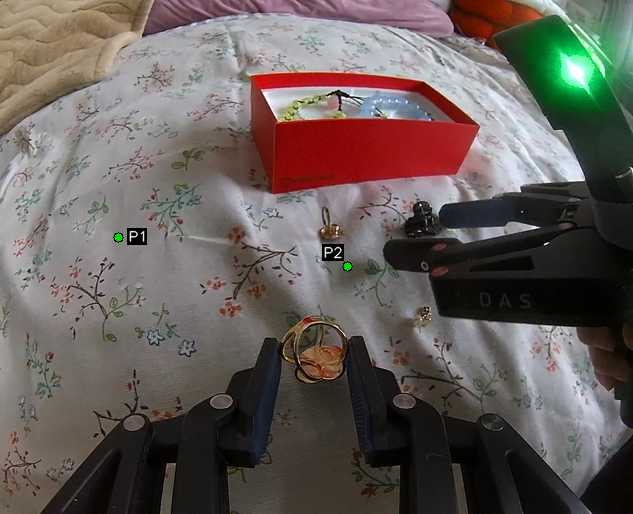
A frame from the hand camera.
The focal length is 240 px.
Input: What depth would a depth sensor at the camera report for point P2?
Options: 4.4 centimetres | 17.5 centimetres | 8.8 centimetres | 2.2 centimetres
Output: 17.5 centimetres
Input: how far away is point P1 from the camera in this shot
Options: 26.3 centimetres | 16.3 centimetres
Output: 16.3 centimetres
